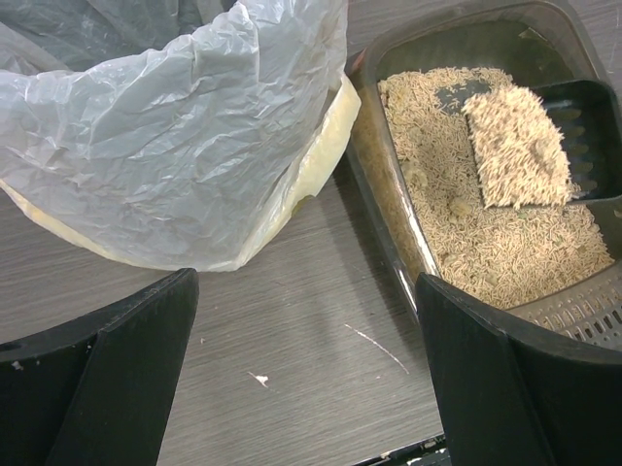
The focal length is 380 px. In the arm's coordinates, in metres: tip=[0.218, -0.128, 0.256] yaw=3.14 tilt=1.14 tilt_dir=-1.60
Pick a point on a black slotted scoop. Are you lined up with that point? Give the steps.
Black slotted scoop: pixel (581, 107)
Spot straight below the gripper: (293, 313)
Gap right in the image: about 0.226 m
Gap up in the image: about 0.155 m
Image right, in the arm's axes = (cos(yaw), sin(yaw)) = (cos(3.14), sin(3.14)) = (-1.000, 0.002)
Image up, in the arm's axes = (-sin(yaw), cos(yaw)) = (-0.002, -1.000)
Move = gap right * image right + gap up * image up = 0.226 * (-1.000, 0.002) + 0.155 * (-0.002, -1.000) = (-0.226, -0.155) m
Goal = tip + move = (0.218, -0.128) + (-0.226, -0.155) = (-0.008, -0.283) m
Length of the move = sqrt((-0.226)^2 + (-0.155)^2) = 0.274 m
Lined up (within 0.02 m)? 0.274 >= 0.02, so no
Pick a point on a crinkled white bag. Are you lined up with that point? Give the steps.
Crinkled white bag: pixel (171, 157)
Spot straight below the gripper: (293, 313)
Gap right in the image: about -0.055 m
Gap up in the image: about 0.049 m
Image right, in the arm's axes = (cos(yaw), sin(yaw)) = (cos(3.14), sin(3.14)) = (-1.000, 0.002)
Image up, in the arm's axes = (-sin(yaw), cos(yaw)) = (-0.002, -1.000)
Move = gap right * image right + gap up * image up = -0.055 * (-1.000, 0.002) + 0.049 * (-0.002, -1.000) = (0.055, -0.049) m
Goal = tip + move = (0.218, -0.128) + (0.055, -0.049) = (0.273, -0.177) m
Length of the move = sqrt(0.055^2 + (-0.049)^2) = 0.074 m
Lined up (within 0.02 m)? 0.074 >= 0.02, so no
